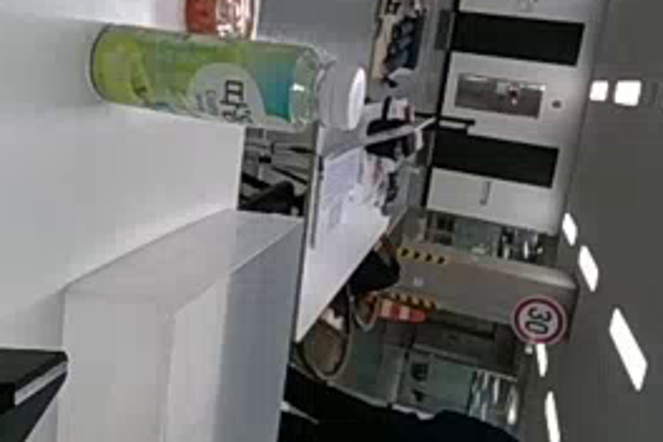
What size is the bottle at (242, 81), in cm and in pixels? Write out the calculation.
Physical span ≈ 18.0 cm
Edge pixels: (91, 60), (362, 99)
Span in the image = √((362 − 91)² + (99 − 60)²) = 274 px
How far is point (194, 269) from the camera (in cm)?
42.7
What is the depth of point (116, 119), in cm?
40.0
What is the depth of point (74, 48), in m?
0.348
